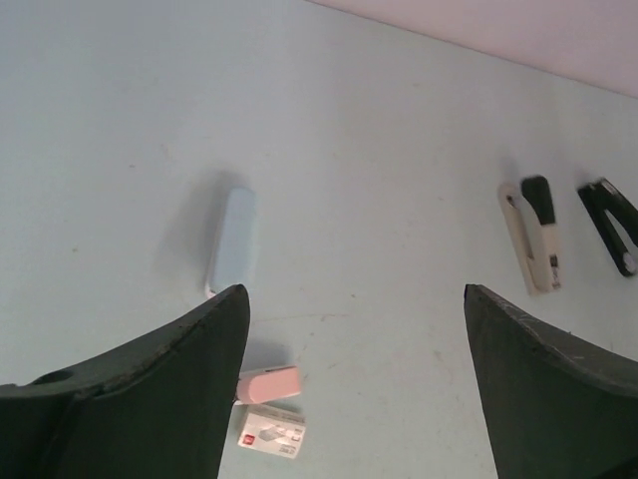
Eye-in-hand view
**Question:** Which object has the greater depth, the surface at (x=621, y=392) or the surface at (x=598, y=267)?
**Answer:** the surface at (x=598, y=267)

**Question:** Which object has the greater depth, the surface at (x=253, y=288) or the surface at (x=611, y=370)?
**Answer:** the surface at (x=253, y=288)

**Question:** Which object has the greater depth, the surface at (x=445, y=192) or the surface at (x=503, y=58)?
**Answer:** the surface at (x=503, y=58)

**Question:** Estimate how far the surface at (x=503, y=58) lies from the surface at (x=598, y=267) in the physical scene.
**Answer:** 346 mm

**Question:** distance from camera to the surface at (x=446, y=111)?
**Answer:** 565 mm

